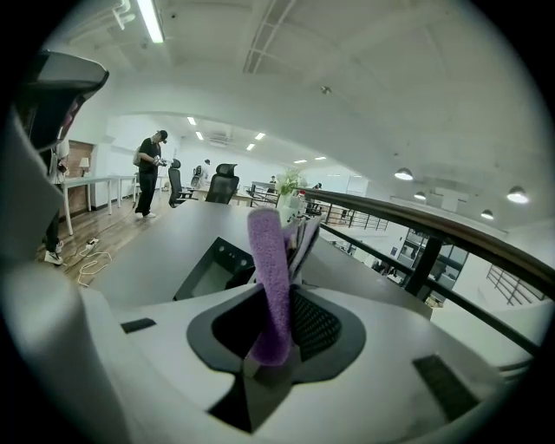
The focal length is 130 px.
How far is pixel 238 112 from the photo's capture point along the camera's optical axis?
7.397ft

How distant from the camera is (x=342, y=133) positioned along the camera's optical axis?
3.027 m

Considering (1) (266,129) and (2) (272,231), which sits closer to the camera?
(2) (272,231)

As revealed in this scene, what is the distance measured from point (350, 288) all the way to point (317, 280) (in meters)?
0.099

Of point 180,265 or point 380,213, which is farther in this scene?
point 380,213

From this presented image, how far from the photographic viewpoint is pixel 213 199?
60.64 inches

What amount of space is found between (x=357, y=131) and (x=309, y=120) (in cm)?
158.3

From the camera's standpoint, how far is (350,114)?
2.715 meters

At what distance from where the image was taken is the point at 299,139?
2953 mm

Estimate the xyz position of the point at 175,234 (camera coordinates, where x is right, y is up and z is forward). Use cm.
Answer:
(-34.9, -5.3, 38.0)

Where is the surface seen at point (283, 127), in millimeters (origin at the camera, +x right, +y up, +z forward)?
(122, 2131, 2702)

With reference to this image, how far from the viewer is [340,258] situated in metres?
0.495

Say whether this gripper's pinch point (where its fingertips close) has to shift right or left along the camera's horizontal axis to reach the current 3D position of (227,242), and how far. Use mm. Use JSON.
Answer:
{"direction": "left", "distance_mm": 70}

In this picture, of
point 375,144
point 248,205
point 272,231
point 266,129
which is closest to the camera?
point 272,231

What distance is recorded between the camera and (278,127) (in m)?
2.668

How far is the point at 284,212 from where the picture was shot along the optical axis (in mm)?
668

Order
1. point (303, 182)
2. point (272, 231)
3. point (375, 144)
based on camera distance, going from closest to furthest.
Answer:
1. point (272, 231)
2. point (303, 182)
3. point (375, 144)

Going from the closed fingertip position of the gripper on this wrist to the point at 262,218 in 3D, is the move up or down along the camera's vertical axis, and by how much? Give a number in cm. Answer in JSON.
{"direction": "up", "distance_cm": 5.4}

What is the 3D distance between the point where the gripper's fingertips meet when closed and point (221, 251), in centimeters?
11.3

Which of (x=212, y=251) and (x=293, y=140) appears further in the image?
(x=293, y=140)

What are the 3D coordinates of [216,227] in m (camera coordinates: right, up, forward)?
(-0.266, -0.037, 0.535)

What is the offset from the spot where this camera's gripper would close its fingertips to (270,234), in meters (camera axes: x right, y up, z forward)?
(0.001, 0.040, 0.000)

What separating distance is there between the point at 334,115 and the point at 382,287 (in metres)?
3.902

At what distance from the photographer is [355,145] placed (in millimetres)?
3298

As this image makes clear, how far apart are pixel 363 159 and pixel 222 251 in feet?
16.131

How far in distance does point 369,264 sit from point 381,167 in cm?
484.9

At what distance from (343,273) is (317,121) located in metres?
3.624
